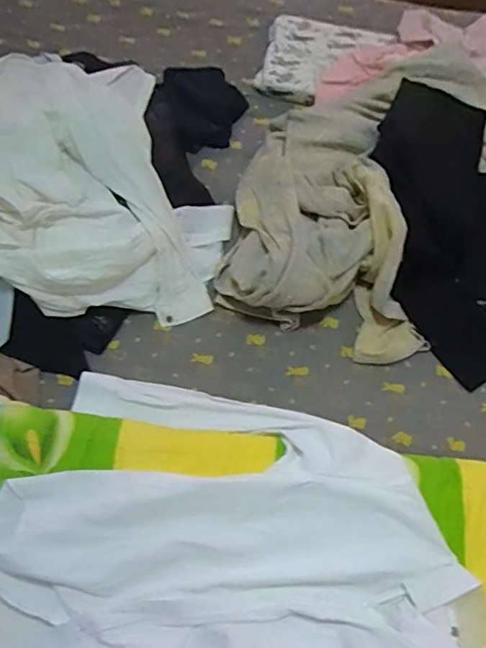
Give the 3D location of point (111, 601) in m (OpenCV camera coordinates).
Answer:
(-0.185, 0.393, 0.703)

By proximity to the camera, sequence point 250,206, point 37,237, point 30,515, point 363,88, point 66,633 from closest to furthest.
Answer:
point 66,633, point 30,515, point 37,237, point 250,206, point 363,88

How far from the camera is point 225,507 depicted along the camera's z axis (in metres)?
0.766

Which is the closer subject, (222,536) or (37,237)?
(222,536)

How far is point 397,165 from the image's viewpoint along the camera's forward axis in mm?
1229

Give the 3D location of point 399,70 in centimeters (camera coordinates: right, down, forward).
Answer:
(35.4, -57.0, 130.9)

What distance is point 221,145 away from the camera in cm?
134.8

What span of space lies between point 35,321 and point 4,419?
0.234 m

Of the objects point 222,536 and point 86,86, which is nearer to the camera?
point 222,536

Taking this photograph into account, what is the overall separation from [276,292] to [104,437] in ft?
1.320

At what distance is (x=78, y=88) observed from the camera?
118.6cm

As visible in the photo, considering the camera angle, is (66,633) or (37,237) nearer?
(66,633)

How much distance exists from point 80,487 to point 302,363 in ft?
1.615

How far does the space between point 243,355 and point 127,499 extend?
0.406 m

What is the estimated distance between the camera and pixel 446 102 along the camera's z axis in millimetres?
1252

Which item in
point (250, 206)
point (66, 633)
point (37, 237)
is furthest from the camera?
point (250, 206)

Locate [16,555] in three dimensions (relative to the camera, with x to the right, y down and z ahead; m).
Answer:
(-0.318, 0.325, 0.698)

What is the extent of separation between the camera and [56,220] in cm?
102.8

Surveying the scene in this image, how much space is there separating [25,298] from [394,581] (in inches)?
31.66

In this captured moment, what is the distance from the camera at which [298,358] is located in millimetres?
1060

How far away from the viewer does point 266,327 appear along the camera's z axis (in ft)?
3.588

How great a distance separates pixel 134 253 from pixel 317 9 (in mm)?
1114

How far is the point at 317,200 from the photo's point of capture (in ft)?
3.495
